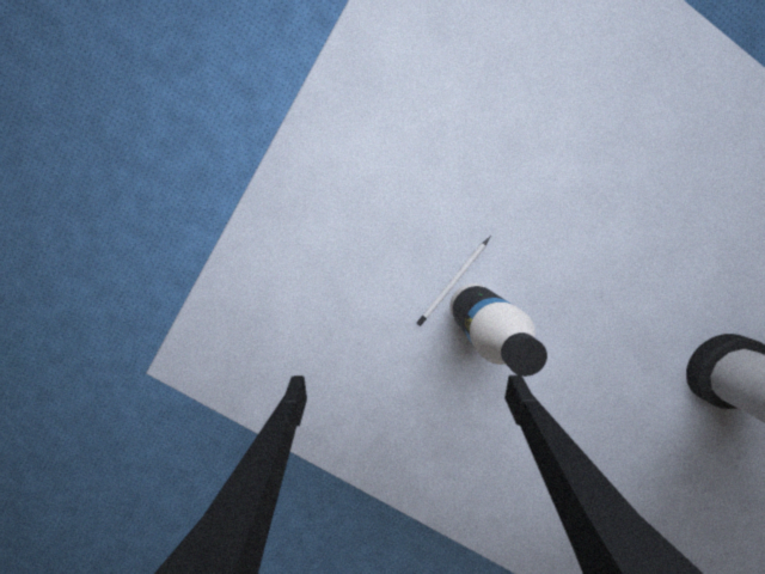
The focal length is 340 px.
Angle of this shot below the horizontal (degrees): 79
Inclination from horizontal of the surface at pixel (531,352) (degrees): 0
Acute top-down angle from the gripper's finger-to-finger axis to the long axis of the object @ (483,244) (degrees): 52
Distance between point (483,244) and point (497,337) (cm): 14.1
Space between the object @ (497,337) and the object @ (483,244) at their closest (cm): 0.7
